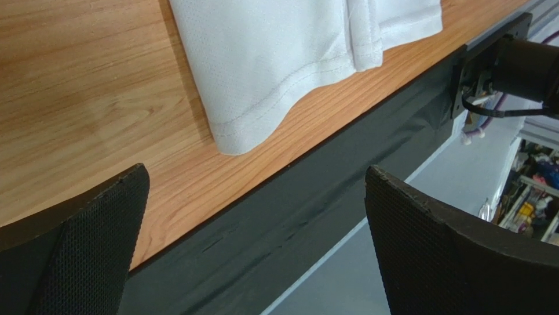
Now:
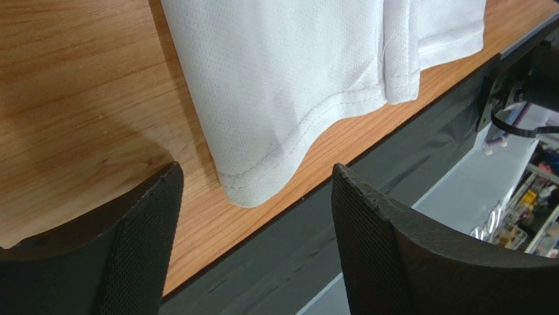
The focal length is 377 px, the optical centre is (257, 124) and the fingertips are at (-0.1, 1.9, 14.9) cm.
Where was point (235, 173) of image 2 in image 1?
[224, 121]
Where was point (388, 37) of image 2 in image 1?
[351, 10]
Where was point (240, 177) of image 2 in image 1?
[228, 125]
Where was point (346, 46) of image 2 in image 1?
[316, 19]
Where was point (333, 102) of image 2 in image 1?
[309, 70]
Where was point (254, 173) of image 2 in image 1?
[241, 121]
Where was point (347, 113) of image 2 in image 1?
[322, 81]
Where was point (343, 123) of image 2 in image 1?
[320, 93]
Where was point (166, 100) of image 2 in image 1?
[164, 54]
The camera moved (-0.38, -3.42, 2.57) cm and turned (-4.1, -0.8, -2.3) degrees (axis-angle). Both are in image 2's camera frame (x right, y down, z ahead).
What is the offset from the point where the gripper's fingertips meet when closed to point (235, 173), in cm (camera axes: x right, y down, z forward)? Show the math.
Same point in image 1: (224, 121)
Lens distortion: small
Corrected for the turn = (224, 121) rotated by (4.1, 0.8, 2.3) degrees = (230, 93)
Disparity in y = 93 - 173 = -80 px
Pixels from centre = 93 - 124 = -31 px
Depth = (focal length * move down - pixels from centre * move ahead) / disparity = (377 * (-3.42) - (-31) * 2.57) / (-80) = (-1289.34 - (-79.67)) / (-80) = -1209.67 / (-80) = 15.1 cm
Right of the camera = (x - centre x) * depth / focal length = (235 - 257) * 15.1 / 377 = -0.9 cm
Down from the camera = (y - centre y) * depth / focal length = (173 - 124) * 15.1 / 377 = 2.0 cm
From the fingertips = (right, down, depth) - fingertips = (-0.9, 2.0, 15.1) - (-0.1, 1.9, 14.9) = (-0.8, 0.1, 0.2) cm
Between the fingers? yes
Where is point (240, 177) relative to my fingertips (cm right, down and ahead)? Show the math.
Same point in image 1: (228, 125)
Lens distortion: small
Corrected for the turn = (228, 125) rotated by (4.1, 0.8, 2.3) degrees = (234, 97)
Disparity in y = 97 - 177 = -80 px
Pixels from centre = 97 - 124 = -27 px
Depth = (focal length * move down - pixels from centre * move ahead) / disparity = (377 * (-3.42) - (-27) * 2.57) / (-80) = (-1289.34 - (-69.39)) / (-80) = -1219.95 / (-80) = 15.2 cm
Right of the camera = (x - centre x) * depth / focal length = (240 - 257) * 15.2 / 377 = -0.7 cm
Down from the camera = (y - centre y) * depth / focal length = (177 - 124) * 15.2 / 377 = 2.1 cm
From the fingertips = (right, down, depth) - fingertips = (-0.7, 2.1, 15.2) - (-0.1, 1.9, 14.9) = (-0.6, 0.2, 0.3) cm
Between the fingers? yes
